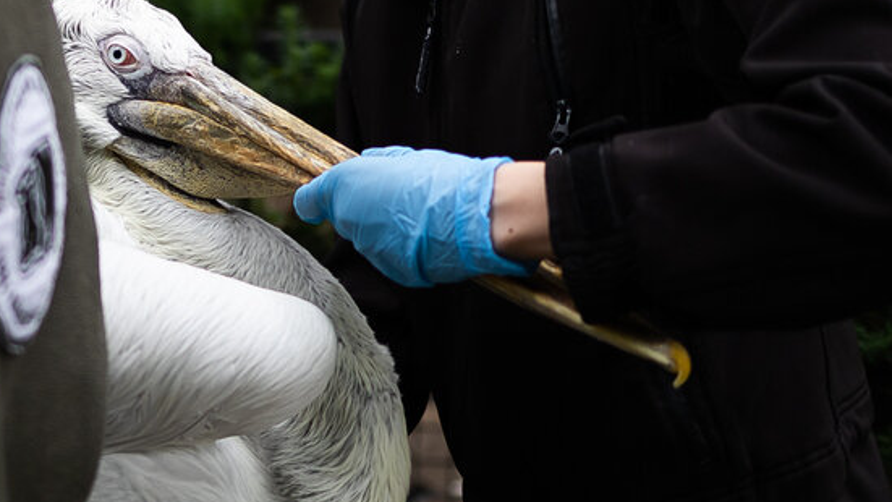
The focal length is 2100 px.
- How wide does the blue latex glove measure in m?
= 0.09
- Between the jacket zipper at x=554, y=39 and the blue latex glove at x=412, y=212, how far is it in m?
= 0.16
